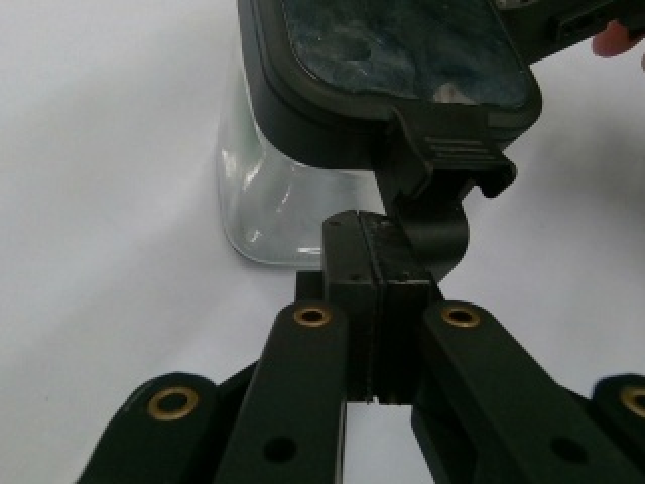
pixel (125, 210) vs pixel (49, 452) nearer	pixel (49, 452)
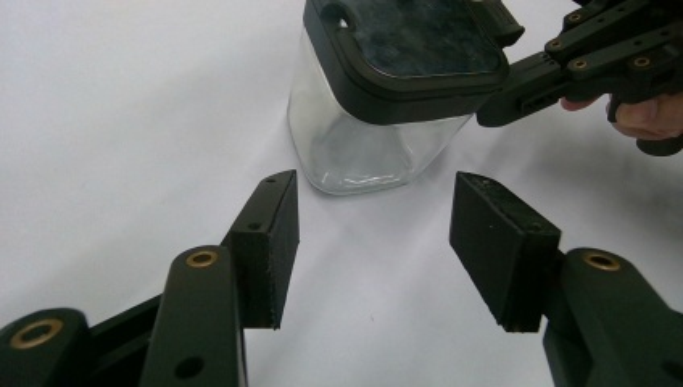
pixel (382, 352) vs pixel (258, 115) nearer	pixel (382, 352)
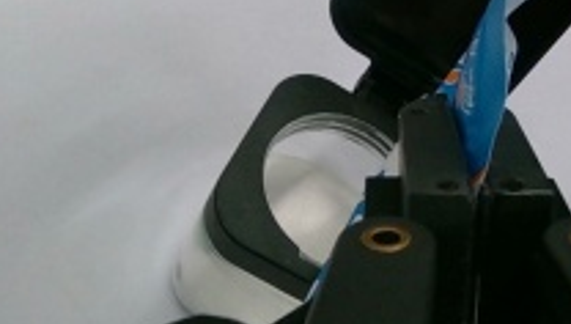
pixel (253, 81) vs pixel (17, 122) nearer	pixel (17, 122)
